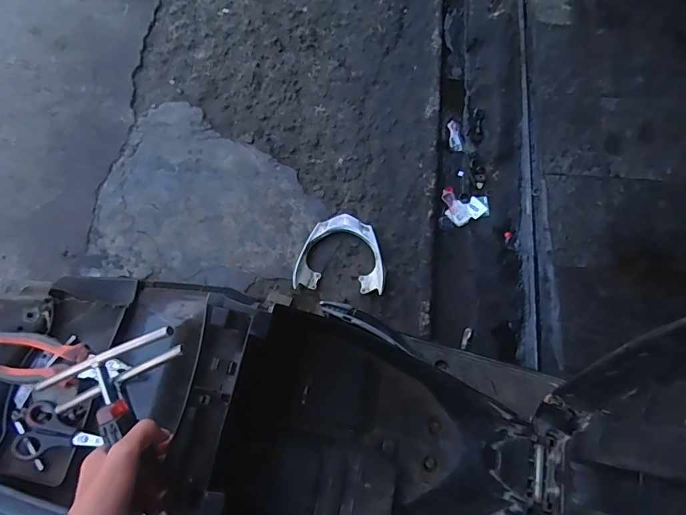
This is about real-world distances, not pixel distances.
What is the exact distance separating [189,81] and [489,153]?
1086mm

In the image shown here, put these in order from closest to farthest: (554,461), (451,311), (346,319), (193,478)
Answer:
(193,478) < (554,461) < (346,319) < (451,311)

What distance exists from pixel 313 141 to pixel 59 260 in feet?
2.871

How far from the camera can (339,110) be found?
147.6 centimetres

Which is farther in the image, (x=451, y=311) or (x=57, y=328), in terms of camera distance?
(x=451, y=311)

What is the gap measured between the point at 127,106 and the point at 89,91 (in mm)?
173

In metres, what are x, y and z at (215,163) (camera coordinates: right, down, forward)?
(-0.419, -0.312, 1.422)

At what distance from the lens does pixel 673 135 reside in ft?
4.320

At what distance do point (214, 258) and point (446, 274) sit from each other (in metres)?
0.700

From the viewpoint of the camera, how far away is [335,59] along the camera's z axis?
154.5 cm

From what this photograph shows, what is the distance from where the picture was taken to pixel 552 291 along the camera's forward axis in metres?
1.228

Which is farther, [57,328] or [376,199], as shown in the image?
[376,199]

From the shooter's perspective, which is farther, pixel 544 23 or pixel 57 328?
pixel 544 23

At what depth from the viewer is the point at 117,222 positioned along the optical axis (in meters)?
1.358

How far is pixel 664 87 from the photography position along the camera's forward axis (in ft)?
4.458

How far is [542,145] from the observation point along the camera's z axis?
4.501ft

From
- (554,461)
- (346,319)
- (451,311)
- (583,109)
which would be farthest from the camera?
(583,109)

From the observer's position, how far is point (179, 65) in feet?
5.176

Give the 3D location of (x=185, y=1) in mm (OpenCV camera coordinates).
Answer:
(-610, -989, 1666)

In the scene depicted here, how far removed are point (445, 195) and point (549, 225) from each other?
1.051 ft

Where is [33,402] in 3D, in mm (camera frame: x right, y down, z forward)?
(-358, 168, 498)

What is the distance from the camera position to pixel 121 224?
1.354 m

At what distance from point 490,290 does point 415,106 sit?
66.1 cm
